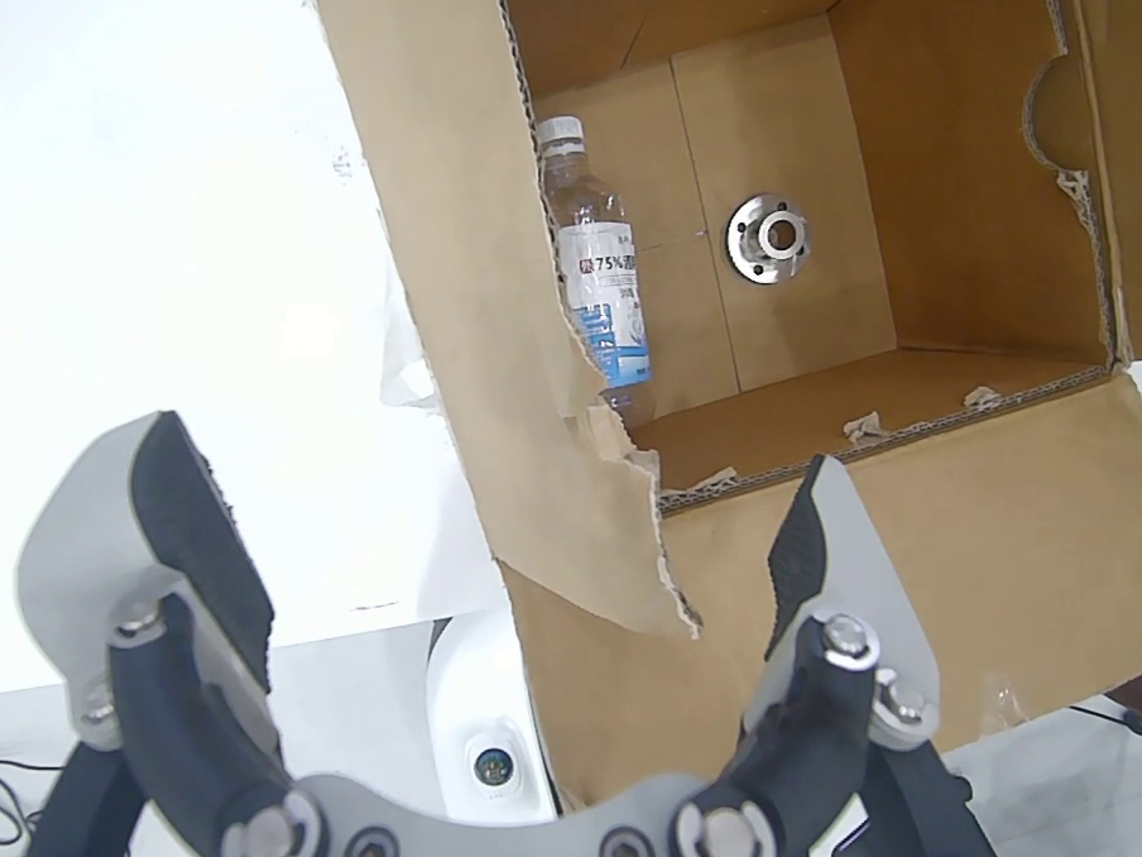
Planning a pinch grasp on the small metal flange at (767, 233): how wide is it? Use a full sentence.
The physical width of the small metal flange at (767, 233) comes out to 2.2 inches.
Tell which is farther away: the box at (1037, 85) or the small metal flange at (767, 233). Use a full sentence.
Of the box at (1037, 85) and the small metal flange at (767, 233), the more remote from the camera is the small metal flange.
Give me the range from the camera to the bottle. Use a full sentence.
Along the camera's viewing axis, the bottle is 13.0 inches out.
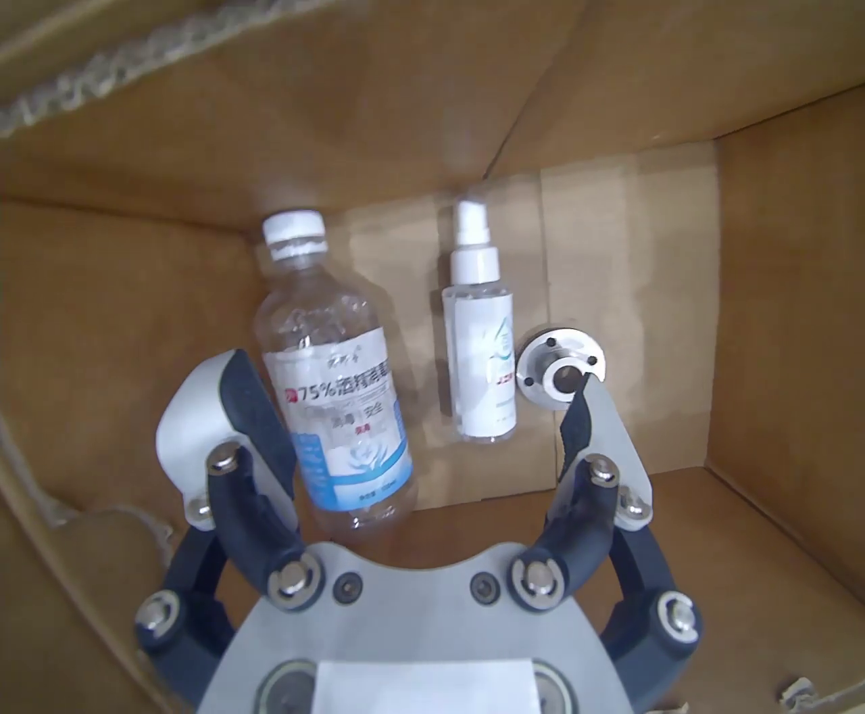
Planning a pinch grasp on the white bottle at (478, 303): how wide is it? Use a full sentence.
The physical width of the white bottle at (478, 303) comes out to 1.5 inches.
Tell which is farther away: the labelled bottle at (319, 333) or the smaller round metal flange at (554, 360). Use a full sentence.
Of the labelled bottle at (319, 333) and the smaller round metal flange at (554, 360), the more remote from the camera is the smaller round metal flange.
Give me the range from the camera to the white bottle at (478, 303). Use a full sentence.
Along the camera's viewing axis, the white bottle at (478, 303) is 7.2 inches out.
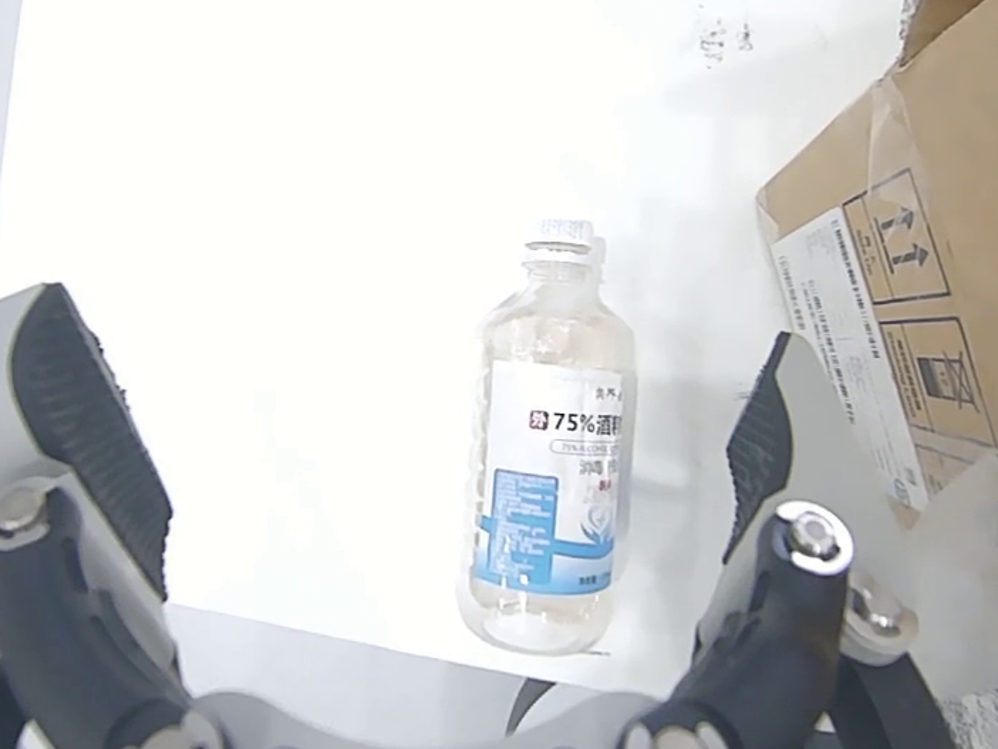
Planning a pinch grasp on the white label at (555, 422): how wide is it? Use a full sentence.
The physical width of the white label at (555, 422) comes out to 2.2 inches.
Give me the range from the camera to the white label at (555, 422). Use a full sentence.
Along the camera's viewing axis, the white label at (555, 422) is 10.6 inches out.
